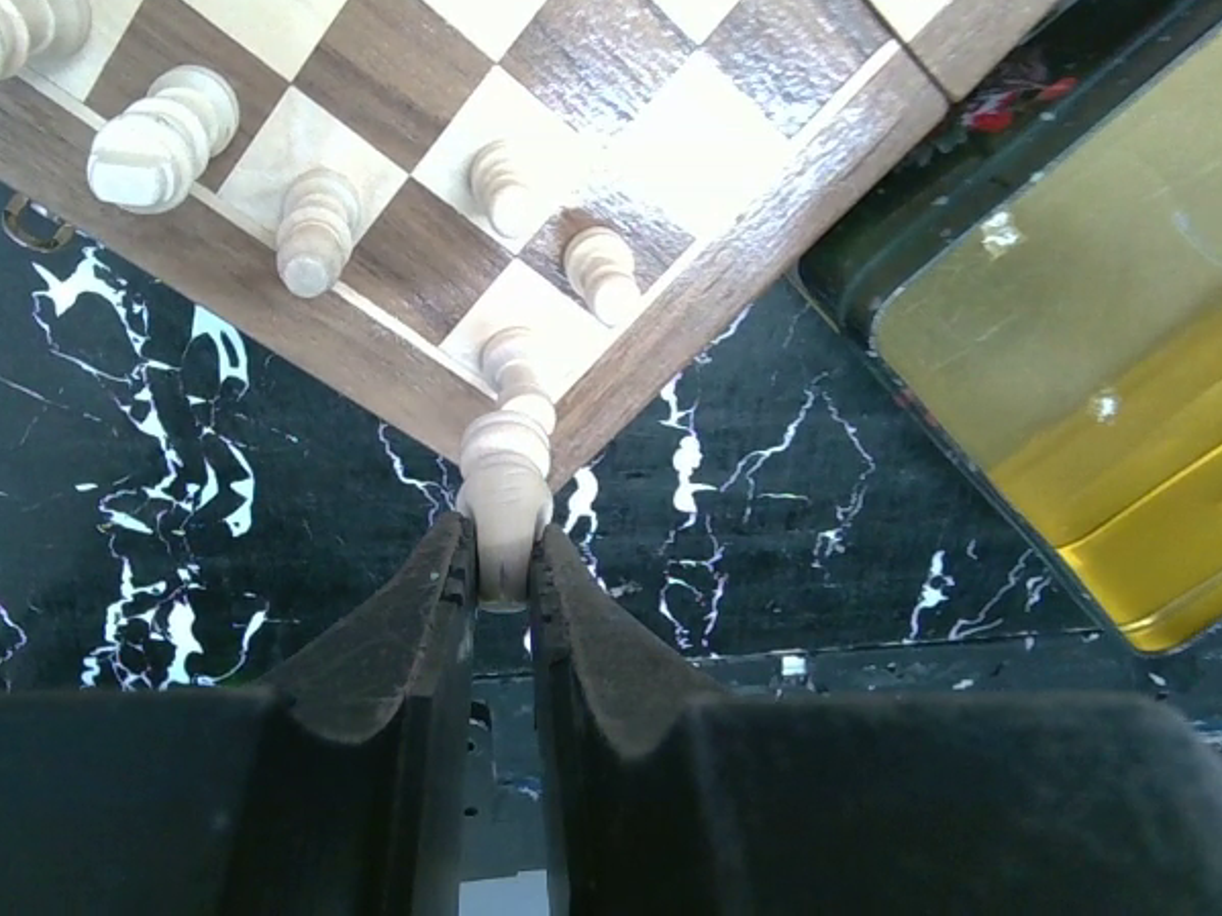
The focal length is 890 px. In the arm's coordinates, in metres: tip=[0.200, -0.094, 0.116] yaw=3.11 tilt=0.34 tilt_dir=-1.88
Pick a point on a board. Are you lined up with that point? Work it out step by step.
Board: at (694, 60)
Where the gripper would land: (500, 539)
Error right in the image ≈ 0.048 m
Error up in the image ≈ 0.064 m
Image right, in the arm's axes = (cos(yaw), sin(yaw)) = (cos(3.11), sin(3.11)) = (-1.000, 0.032)
Image up, in the arm's axes = (-sin(yaw), cos(yaw)) = (-0.032, -1.000)
Move = error right · image right + error up · image up = 0.048 · (-1.000, 0.032) + 0.064 · (-0.032, -1.000) = (-0.050, -0.062) m
New position = tip + move = (0.200, -0.094) + (-0.050, -0.062) = (0.150, -0.156) m
Length of the move = √((-0.050)² + (-0.062)²) = 0.080 m
Lined up (within 0.02 m)? 0.080 ≥ 0.02, so no
